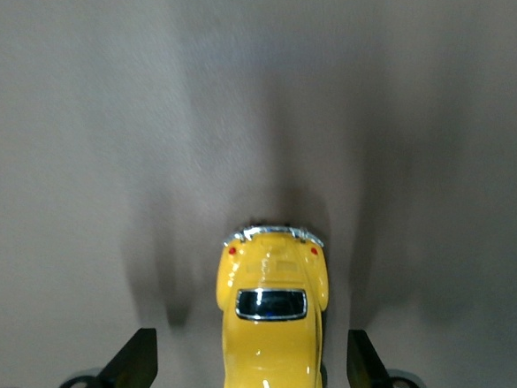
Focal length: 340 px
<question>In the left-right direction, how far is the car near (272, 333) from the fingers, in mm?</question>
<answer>The lateral move that lines the hand up with the car near (272, 333) is 10 millimeters right.</answer>
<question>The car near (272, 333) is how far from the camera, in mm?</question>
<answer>Measured from the camera, the car near (272, 333) is 117 millimeters away.</answer>
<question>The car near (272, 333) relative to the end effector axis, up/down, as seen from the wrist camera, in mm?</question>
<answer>The vertical component of the car near (272, 333)'s offset from the gripper axis, in the wrist image, is 24 millimeters up.</answer>
